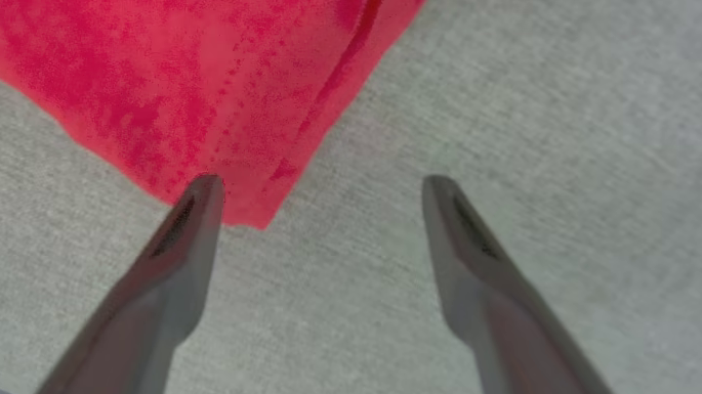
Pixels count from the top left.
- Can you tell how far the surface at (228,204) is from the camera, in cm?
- 12.6 cm or so.
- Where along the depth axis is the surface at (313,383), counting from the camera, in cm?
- The camera is 16.2 cm from the surface at (313,383).
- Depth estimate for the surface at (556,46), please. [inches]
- Roughly 4.6 in from the viewpoint.
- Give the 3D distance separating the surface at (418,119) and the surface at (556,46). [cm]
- ~3.5 cm
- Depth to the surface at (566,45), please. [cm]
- The camera is 11.8 cm from the surface at (566,45).
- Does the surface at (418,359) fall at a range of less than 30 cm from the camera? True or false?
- True
